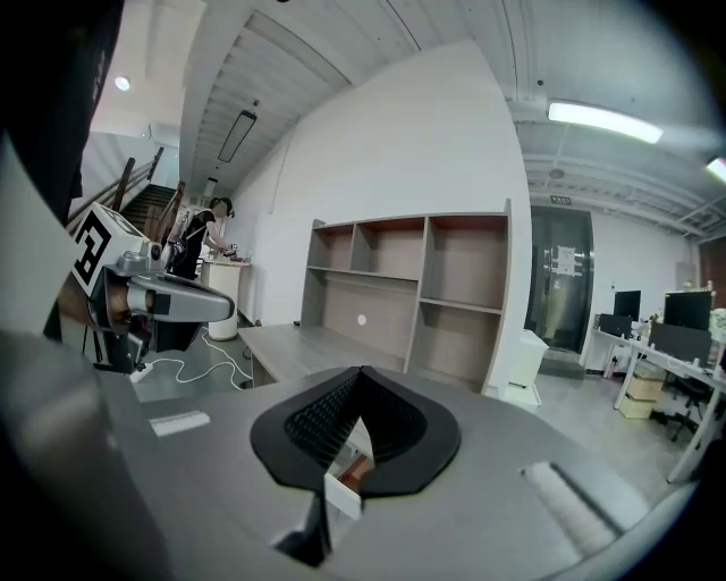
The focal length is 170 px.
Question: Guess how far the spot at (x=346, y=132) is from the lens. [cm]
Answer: About 99.6 cm.

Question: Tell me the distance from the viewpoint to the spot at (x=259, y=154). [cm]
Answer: About 215.5 cm.

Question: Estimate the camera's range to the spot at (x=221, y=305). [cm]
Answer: About 13.0 cm.

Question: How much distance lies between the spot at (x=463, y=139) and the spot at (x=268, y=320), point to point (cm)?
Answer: About 187.1 cm.

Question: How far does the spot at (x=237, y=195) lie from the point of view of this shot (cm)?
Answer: About 290.1 cm.

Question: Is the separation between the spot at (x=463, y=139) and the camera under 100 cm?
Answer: Yes.

